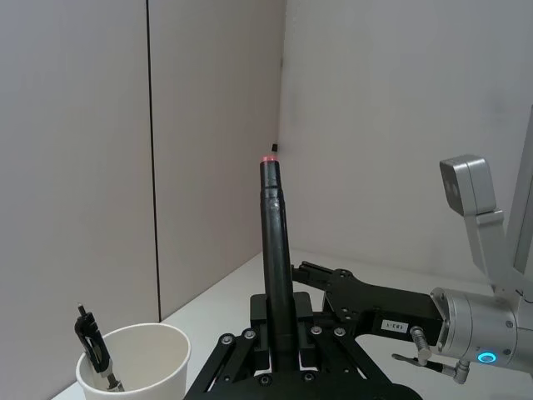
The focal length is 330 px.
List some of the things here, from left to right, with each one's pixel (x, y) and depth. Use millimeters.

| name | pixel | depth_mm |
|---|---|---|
| black pen | [87, 329] | 267 |
| white paper cup | [151, 360] | 310 |

